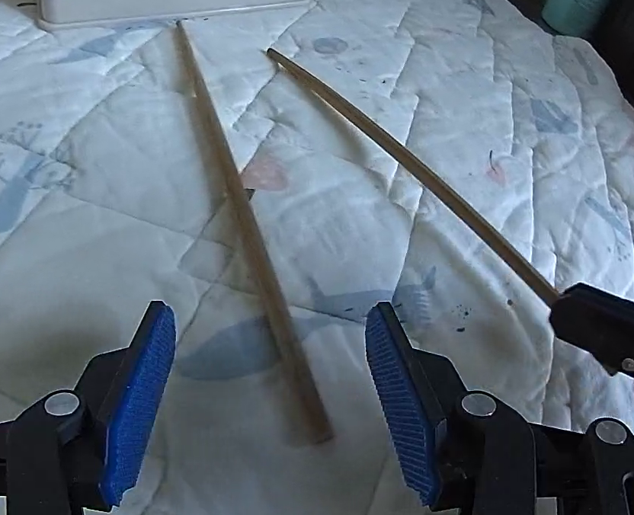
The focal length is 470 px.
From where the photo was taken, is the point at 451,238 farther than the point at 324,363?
Yes

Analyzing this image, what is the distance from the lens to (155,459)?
4.79 inches

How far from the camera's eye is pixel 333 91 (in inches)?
9.25

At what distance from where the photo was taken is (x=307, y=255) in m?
0.176

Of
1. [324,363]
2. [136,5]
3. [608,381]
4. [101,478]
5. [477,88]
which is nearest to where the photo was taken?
[101,478]

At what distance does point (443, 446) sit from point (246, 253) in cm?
11.2

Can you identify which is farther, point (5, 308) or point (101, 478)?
point (5, 308)

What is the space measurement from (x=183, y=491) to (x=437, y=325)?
0.106 m

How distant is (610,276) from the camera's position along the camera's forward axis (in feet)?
0.697

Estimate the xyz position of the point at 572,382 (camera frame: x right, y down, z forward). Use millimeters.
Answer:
(107, 55, 171)

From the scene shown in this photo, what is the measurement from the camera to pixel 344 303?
16.8 centimetres

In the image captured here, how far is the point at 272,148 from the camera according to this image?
0.205m

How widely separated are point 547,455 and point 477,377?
94 millimetres

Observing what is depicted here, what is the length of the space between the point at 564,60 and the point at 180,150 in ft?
1.161

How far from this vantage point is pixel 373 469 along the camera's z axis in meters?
0.137

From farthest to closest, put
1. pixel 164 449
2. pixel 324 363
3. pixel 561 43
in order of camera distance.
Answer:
pixel 561 43 > pixel 324 363 > pixel 164 449

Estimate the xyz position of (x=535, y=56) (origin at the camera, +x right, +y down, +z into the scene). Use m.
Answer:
(0.193, -0.164, 0.347)

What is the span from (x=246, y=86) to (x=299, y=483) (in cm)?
18.6

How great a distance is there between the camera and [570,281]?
8.05 inches

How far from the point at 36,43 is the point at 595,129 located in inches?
15.02

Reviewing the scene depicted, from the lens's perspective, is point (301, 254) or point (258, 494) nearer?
point (258, 494)

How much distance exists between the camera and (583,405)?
0.544 feet

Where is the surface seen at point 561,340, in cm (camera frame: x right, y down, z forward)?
(9.5, 3.5, 16.4)
